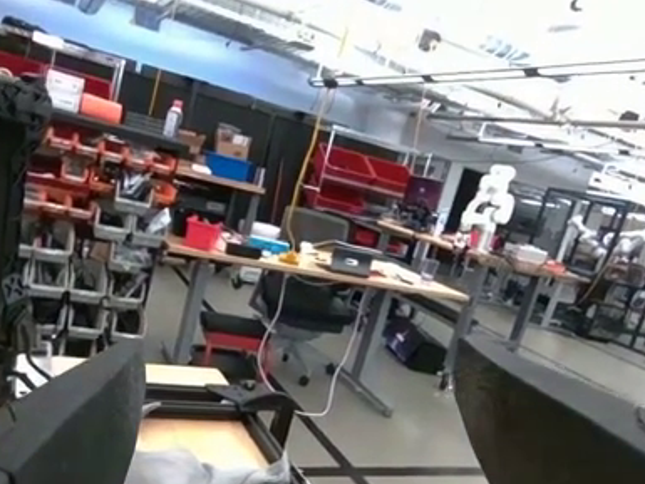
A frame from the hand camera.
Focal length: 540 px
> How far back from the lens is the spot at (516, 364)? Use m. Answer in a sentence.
The camera is 0.09 metres from the spot at (516, 364).
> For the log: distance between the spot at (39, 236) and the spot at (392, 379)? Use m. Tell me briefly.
About 2.53 metres, straight-line.
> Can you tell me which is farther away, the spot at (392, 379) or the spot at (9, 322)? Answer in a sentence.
The spot at (392, 379) is more distant.
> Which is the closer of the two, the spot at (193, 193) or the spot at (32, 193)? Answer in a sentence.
The spot at (32, 193) is closer.
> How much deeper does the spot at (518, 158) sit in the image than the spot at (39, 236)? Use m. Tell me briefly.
About 3.50 metres further away.
